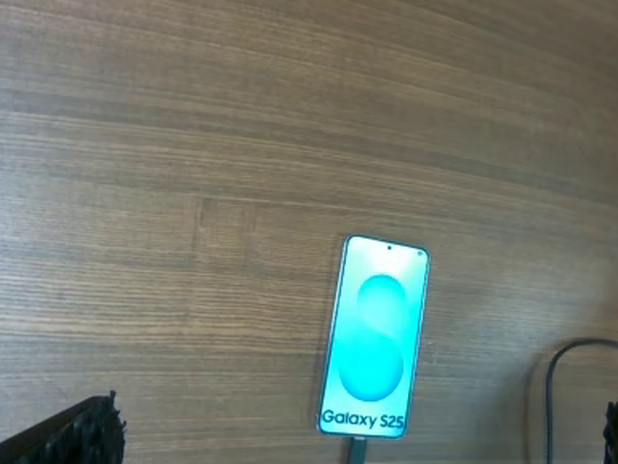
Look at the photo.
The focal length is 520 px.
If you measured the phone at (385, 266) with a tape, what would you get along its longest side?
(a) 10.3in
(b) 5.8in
(b)

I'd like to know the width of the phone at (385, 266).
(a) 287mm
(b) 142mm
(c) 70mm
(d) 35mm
(c)

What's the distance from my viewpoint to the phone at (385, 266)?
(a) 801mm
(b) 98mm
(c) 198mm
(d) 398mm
(d)

